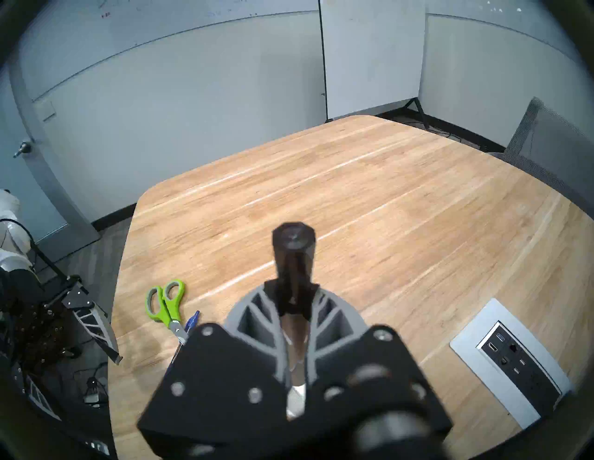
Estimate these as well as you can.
Looking at this photo, what's the depth of the scissors @ (165, 305)? (in millimeters) Return JSON. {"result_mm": 362}
How far back from the lens is pixel (505, 249)? (in millimeters) Return JSON. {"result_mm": 363}
Please report the distance between the lens and pixel (211, 49). (in millimeters) Return JSON. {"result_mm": 1443}
What's the camera depth reading for pixel (310, 212)? (in millimeters) Return JSON. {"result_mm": 505}
Let me know the depth of pixel (402, 206). (in millimeters) Return JSON. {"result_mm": 478}
What depth does the camera see pixel (430, 310) at? (in millimeters) Return JSON. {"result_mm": 313}
Tell me if pixel (104, 320) is farther away than pixel (322, 131). Return JSON. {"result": false}
